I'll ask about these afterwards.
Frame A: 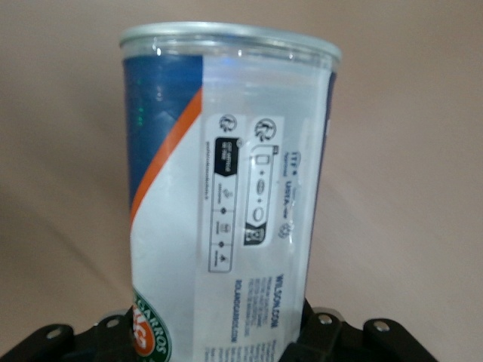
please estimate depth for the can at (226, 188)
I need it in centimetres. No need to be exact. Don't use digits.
Nine centimetres
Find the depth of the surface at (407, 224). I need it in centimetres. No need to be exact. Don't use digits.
Twenty-six centimetres
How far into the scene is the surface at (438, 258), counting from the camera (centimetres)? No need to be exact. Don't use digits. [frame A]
Twenty-six centimetres
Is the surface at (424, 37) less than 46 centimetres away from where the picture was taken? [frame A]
Yes
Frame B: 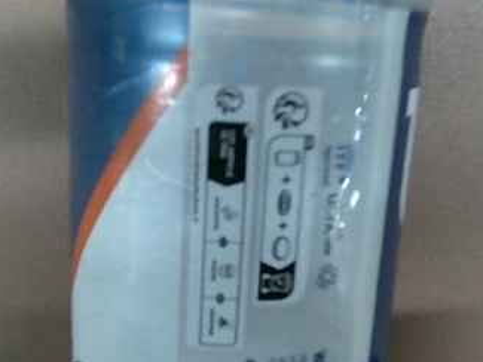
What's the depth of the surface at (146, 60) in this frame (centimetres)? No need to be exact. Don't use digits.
Nine centimetres
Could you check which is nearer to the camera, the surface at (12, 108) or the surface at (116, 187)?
The surface at (116, 187)
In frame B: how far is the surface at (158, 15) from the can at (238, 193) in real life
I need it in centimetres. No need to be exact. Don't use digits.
Three centimetres
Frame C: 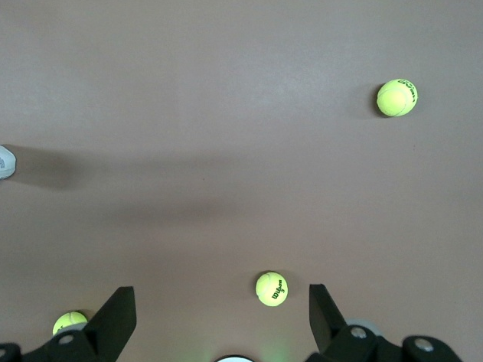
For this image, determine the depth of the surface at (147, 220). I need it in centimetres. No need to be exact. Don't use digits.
Sixty-four centimetres
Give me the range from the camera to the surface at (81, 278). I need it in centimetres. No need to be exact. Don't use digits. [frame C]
Sixty-seven centimetres
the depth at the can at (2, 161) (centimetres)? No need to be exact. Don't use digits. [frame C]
Fifty-seven centimetres
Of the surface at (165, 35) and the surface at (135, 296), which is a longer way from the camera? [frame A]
The surface at (135, 296)
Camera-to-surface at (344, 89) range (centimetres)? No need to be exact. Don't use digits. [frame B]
Ten centimetres
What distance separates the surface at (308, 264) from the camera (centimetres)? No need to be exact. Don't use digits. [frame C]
Sixty-five centimetres
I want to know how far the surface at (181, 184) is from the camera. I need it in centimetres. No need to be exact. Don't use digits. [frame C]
Sixty-two centimetres
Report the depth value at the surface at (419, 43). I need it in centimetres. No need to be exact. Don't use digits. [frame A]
Twenty-four centimetres
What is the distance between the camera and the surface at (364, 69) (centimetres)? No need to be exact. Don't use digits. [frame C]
Fifty-six centimetres
